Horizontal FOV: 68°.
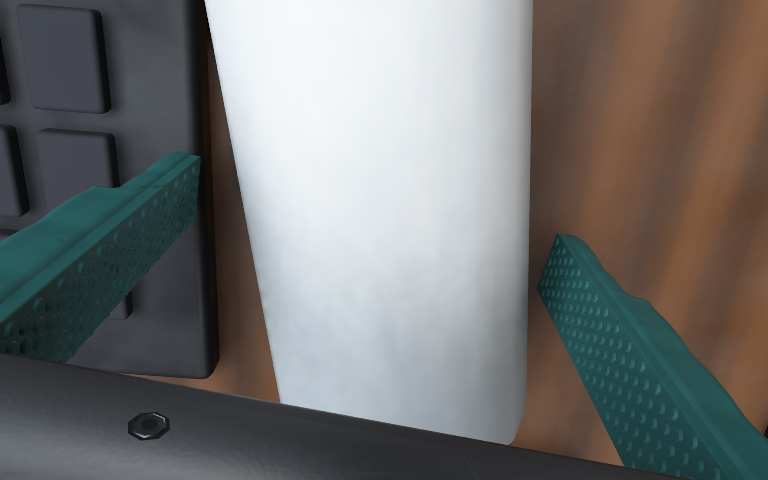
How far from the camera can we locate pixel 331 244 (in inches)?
5.71

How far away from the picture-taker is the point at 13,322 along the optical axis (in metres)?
0.100

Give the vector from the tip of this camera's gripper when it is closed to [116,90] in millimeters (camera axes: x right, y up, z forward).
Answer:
(-90, 47, -9)

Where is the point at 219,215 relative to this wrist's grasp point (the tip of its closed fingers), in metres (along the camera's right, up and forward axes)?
(-0.065, 0.005, 0.028)

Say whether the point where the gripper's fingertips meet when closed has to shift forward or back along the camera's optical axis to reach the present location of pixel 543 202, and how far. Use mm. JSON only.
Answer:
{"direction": "forward", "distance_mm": 24}

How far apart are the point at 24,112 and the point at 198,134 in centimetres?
6.1

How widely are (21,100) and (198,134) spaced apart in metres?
0.062

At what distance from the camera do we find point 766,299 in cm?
24.8

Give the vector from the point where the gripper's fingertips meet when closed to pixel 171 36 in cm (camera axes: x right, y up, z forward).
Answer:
(-6.8, 6.3, -1.6)

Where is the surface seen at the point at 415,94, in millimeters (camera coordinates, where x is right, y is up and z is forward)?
(7, 33, 130)

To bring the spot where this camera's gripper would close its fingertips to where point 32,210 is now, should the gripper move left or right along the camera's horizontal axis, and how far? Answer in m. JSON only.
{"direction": "left", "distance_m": 0.131}

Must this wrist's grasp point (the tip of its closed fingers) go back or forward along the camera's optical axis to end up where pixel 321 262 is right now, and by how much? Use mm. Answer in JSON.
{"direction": "back", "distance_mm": 59}

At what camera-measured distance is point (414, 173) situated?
136mm

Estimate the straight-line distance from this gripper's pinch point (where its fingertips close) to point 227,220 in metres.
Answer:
0.068

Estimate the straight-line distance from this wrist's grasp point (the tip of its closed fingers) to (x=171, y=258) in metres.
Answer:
0.083

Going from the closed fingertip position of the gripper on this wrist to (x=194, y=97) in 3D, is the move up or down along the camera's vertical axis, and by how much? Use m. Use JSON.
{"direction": "up", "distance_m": 0.045}

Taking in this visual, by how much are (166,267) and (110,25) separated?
9.0 cm

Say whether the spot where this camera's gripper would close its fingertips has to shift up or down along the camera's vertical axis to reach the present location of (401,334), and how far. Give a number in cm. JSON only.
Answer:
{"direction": "down", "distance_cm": 3.1}

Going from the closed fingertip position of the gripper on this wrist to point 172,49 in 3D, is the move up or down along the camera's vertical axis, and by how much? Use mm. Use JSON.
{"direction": "up", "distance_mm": 59}

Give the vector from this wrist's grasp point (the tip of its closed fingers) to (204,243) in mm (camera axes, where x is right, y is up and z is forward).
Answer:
(-67, -7, 16)
